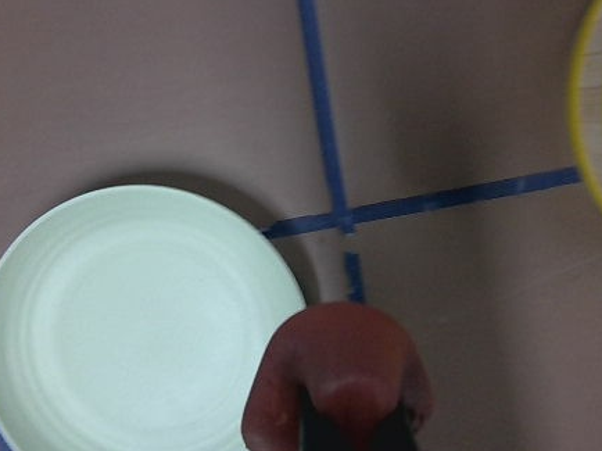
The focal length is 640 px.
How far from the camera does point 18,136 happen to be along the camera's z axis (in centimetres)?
39.1

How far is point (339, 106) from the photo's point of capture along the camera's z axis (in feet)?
1.241

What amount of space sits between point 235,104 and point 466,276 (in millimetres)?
174

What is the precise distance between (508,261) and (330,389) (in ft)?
0.875

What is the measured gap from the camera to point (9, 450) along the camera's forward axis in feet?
1.392

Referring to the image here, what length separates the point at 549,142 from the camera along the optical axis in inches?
14.80

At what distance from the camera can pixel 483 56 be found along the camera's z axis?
36.9cm

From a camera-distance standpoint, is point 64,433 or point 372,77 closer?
point 372,77

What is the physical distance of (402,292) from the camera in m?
0.396

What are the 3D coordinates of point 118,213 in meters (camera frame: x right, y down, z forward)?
(-0.108, -0.007, 0.382)

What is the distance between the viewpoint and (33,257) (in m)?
0.386

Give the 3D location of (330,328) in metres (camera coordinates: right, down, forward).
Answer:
(0.008, 0.027, 0.174)

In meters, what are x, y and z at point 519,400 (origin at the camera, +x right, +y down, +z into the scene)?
(0.136, 0.109, 0.405)

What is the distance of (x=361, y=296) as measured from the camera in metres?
0.398

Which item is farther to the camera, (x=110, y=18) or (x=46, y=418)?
(x=46, y=418)

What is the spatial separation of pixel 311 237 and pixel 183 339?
0.333 ft

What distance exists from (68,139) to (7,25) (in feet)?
0.249

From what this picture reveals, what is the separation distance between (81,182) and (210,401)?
15.7 centimetres

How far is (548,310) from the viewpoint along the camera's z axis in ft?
1.293

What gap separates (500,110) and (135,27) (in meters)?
0.220
